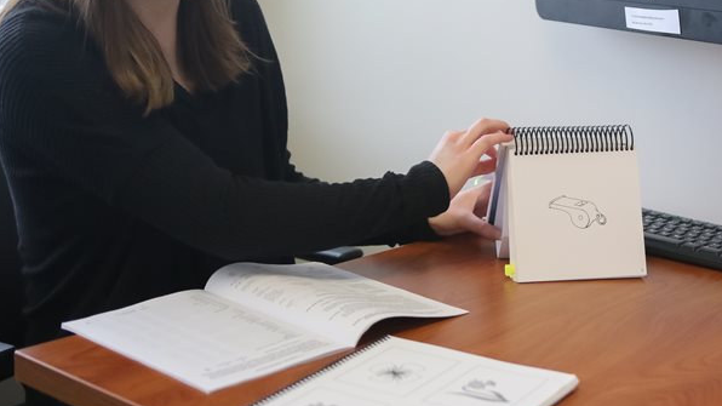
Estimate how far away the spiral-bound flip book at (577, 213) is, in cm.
164.8
